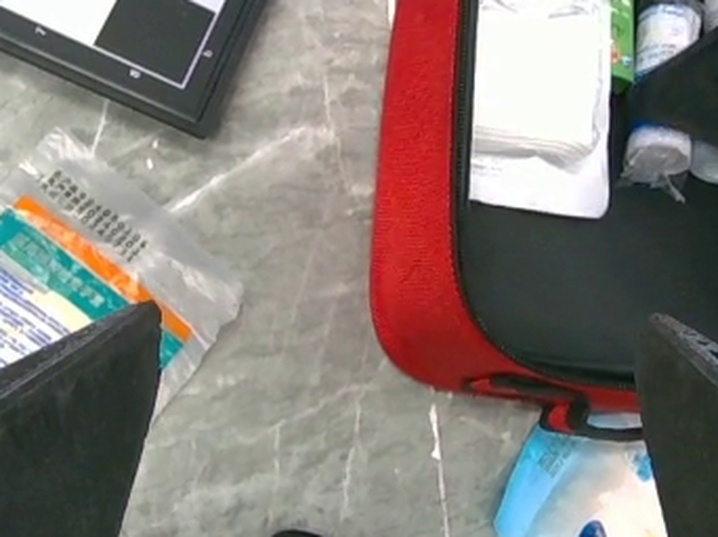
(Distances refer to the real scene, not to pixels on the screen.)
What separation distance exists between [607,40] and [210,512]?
0.263 m

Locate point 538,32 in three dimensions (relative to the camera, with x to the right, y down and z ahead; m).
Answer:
(0.081, -0.106, 0.360)

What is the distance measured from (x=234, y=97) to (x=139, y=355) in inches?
8.73

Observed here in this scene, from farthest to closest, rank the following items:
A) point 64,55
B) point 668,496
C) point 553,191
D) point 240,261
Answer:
point 553,191, point 240,261, point 64,55, point 668,496

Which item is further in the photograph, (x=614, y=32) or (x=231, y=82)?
(x=614, y=32)

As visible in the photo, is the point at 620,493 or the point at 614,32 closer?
the point at 620,493

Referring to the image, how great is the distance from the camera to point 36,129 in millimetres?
319

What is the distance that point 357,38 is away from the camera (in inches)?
14.57

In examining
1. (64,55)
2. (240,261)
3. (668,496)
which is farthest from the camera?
(240,261)

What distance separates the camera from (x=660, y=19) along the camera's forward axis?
0.388 metres

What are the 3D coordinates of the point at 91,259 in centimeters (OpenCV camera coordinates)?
(-9.8, -0.4, 31.3)

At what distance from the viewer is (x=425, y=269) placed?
0.288 metres

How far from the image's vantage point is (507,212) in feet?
1.212

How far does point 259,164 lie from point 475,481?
0.526ft

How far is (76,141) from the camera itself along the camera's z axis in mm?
319

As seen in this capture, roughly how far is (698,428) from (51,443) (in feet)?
0.284

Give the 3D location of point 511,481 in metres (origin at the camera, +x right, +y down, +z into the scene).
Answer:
(0.064, 0.089, 0.342)

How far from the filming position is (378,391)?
34.1 cm

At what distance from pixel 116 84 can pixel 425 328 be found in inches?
5.74

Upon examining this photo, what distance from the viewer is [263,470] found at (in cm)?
32.1

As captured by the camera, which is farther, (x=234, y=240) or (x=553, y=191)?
(x=553, y=191)

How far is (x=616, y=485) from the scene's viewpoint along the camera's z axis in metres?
0.356

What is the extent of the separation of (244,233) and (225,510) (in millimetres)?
106
